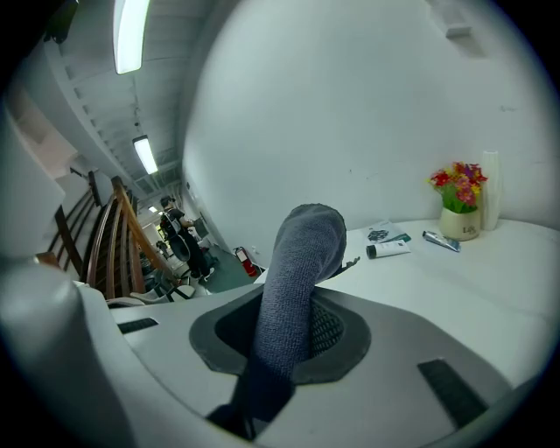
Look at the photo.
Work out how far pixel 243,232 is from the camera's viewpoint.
1.526 metres

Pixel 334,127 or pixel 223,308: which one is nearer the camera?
Pixel 223,308

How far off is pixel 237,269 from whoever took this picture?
2.167 metres

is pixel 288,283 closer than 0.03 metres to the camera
No

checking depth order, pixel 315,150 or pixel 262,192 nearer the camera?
Pixel 315,150

